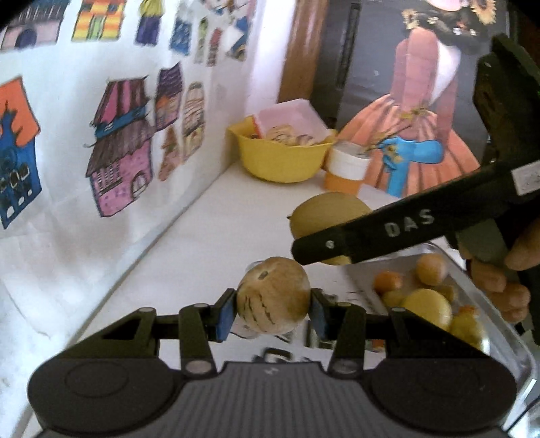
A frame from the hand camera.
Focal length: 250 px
Query: Report x, y, z in millimeters for the orange-and-white cup, relative to the camera, with axes x right, y down, z forward.
Result: (146, -131, 450)
